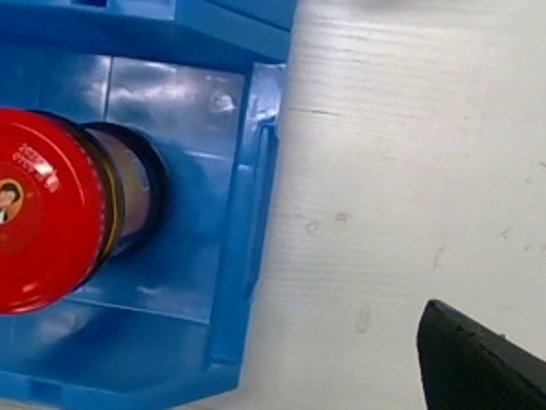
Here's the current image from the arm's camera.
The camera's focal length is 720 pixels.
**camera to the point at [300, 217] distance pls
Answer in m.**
It's 0.356 m away.

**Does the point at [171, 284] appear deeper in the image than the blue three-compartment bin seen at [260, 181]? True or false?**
true

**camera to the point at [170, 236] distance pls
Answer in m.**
Maybe 0.356 m.

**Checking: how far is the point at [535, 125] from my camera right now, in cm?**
About 34.8 cm from the camera.

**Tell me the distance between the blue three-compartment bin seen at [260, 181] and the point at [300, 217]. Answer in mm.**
Somewhere around 57 mm.

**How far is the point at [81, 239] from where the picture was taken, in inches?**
Its depth is about 8.7 in.

